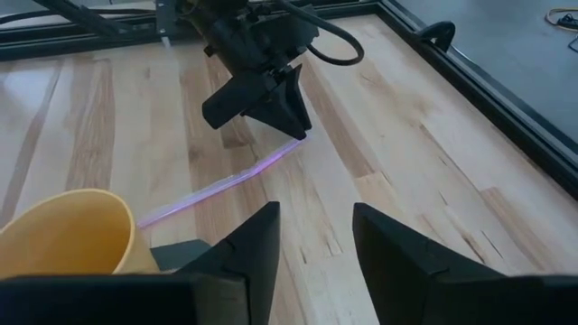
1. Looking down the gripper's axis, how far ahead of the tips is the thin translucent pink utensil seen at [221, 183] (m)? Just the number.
0.197
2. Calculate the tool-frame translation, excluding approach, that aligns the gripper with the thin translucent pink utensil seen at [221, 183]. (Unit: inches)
left: 3.3 and down: 3.0
